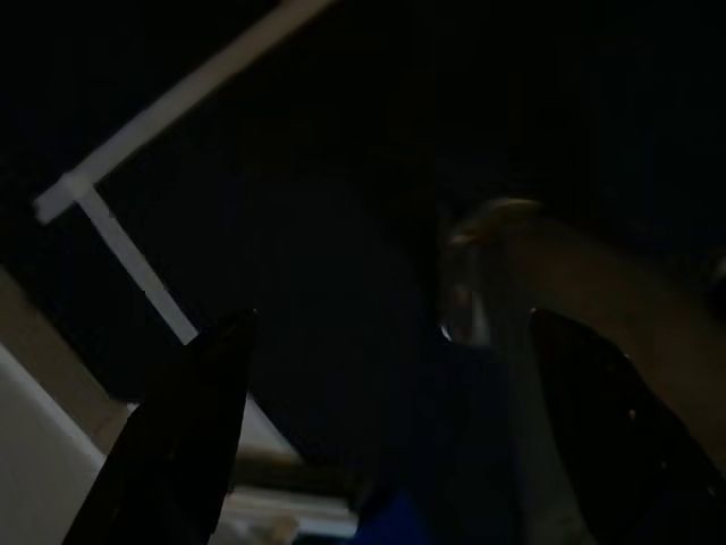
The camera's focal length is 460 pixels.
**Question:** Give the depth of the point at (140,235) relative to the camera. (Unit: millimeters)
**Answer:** 569 millimeters

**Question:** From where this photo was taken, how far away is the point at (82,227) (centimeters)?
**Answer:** 57 centimeters

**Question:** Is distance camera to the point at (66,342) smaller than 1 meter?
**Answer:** yes

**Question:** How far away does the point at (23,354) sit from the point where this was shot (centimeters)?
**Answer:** 57 centimeters

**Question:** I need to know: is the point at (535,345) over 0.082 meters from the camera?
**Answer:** yes

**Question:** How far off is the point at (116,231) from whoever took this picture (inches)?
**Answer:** 22 inches

